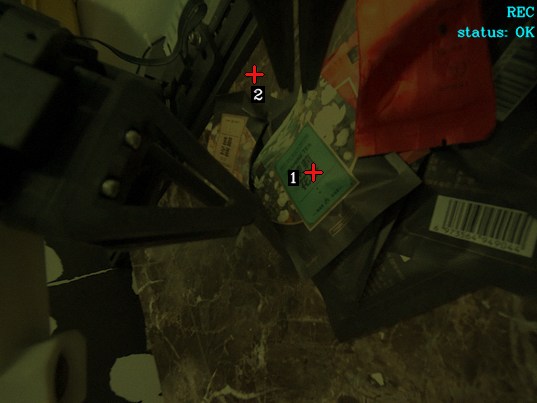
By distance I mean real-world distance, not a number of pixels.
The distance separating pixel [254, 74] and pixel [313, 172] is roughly 103 mm.
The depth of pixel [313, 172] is 132 mm.
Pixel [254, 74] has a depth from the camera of 185 mm.
